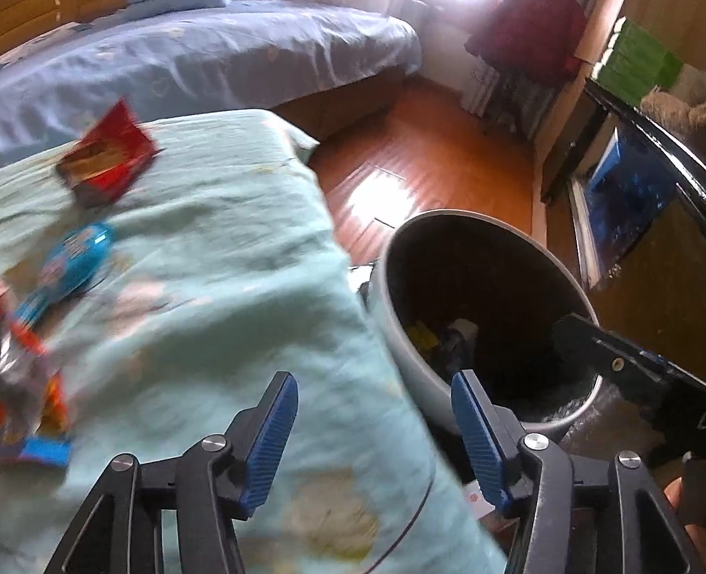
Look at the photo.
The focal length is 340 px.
Operator: For this image, determine the depth of the spot at (363, 73). Round it. Answer in a sentence.
Robot: The depth is 103 cm.
Operator: Could you estimate how far the spot at (494, 360) is from the camera? Round it. Tell me briefly.
Robot: 34 cm or so.
Operator: Compare the depth of the spot at (566, 260) and the spot at (413, 188). Which is farther? Answer in a sentence.
Robot: The farther one is the spot at (413, 188).
Operator: Let me know whether the spot at (621, 92) is farther from the camera than 41 cm. Reply YES or NO.
Robot: YES
Operator: Compute the depth of the spot at (438, 470) in camera coordinates. Round it. Tell me briefly.
Robot: Estimated at 13 cm.
Operator: the depth at the spot at (418, 113)? Round it. Tell me briefly.
Robot: 167 cm from the camera.
Operator: How far off is the spot at (363, 73) from the spot at (494, 360)? Round it. Tell me briefly.
Robot: 110 cm
